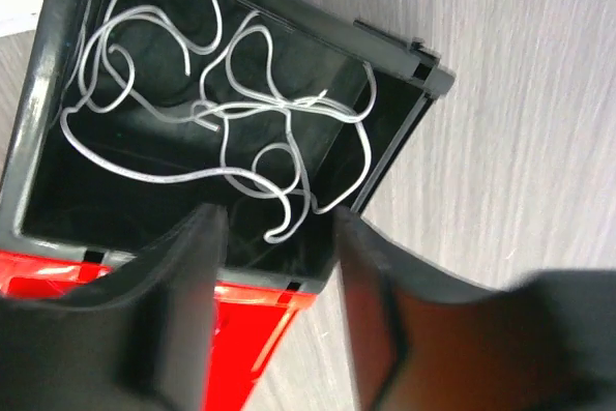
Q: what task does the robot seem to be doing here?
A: picking or placing thin cords
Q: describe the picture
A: A wrist camera looks down past two blurry dark gripper fingers at tangled pale cords in a black bin, next to a red one on a light wood-grain surface.
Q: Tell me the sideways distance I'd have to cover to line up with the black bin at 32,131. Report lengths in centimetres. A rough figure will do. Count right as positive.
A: -8
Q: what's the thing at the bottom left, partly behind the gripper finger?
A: a red plastic bin
